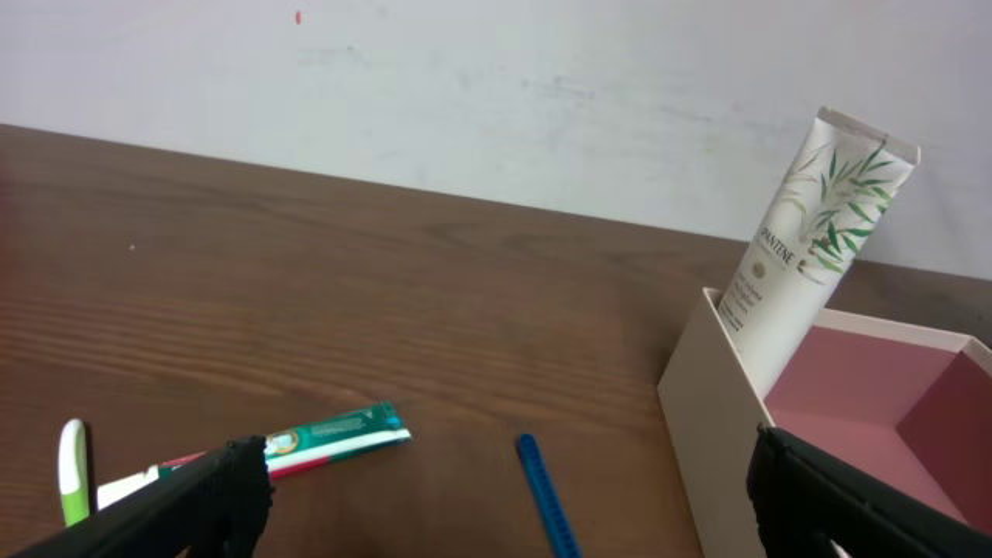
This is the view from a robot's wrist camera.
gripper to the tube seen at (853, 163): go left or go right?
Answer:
Right.
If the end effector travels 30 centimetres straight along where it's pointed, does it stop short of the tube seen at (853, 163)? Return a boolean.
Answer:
False
